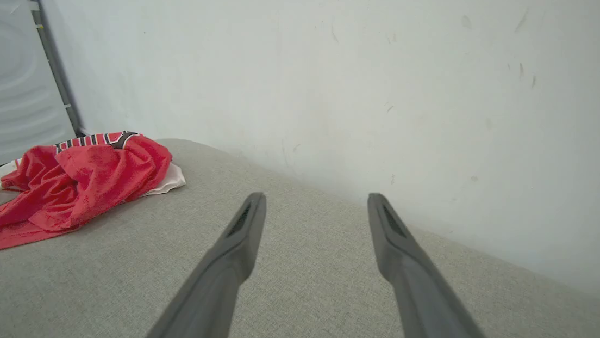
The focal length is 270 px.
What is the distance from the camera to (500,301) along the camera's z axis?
24.6cm

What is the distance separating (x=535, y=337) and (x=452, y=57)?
1.072 feet

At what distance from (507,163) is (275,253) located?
33.8 cm

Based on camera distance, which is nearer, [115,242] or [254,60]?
[115,242]

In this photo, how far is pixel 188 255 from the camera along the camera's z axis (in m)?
0.28

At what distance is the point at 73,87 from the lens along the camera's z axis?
1.39 metres

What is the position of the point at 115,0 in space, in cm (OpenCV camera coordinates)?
(-55.7, -50.7, 81.1)

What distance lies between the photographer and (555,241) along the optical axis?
1.152 feet

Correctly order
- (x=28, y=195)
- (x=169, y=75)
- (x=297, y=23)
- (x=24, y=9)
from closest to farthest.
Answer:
(x=28, y=195)
(x=297, y=23)
(x=169, y=75)
(x=24, y=9)

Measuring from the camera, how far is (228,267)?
0.260 ft

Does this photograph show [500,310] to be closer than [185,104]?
Yes

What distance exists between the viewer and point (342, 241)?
0.32 metres

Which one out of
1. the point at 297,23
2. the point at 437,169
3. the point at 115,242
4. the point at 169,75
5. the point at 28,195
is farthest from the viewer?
the point at 169,75

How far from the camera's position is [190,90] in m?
0.76

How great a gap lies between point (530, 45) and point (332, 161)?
354 mm

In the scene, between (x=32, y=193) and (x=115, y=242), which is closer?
(x=115, y=242)

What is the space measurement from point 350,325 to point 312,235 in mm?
116

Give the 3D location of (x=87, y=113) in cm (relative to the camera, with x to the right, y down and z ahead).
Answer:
(-108.9, -28.4, 140.9)

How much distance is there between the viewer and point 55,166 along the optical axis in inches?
14.90

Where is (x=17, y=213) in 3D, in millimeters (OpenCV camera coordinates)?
(-339, 53, 326)

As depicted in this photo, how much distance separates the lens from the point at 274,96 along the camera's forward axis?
1.892ft

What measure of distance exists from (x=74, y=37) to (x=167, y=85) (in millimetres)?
696

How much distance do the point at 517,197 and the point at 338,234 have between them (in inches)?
10.65
